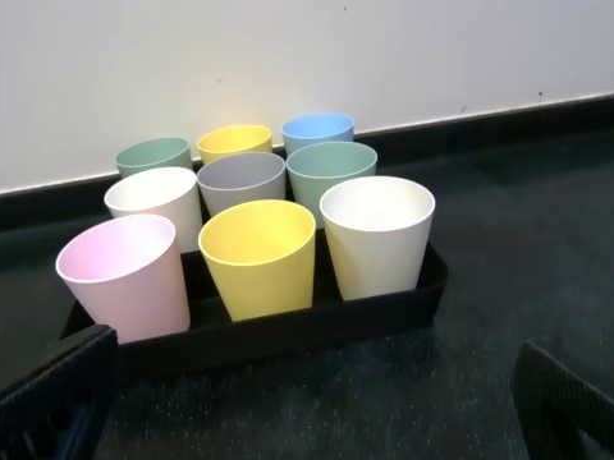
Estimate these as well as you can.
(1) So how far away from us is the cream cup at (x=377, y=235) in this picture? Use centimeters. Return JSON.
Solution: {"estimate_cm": 26.8}
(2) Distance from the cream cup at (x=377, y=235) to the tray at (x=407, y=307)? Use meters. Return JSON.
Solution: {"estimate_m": 0.060}
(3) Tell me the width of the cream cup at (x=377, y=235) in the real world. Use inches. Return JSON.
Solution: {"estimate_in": 2.7}
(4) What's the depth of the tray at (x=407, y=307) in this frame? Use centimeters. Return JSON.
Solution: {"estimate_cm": 28.9}
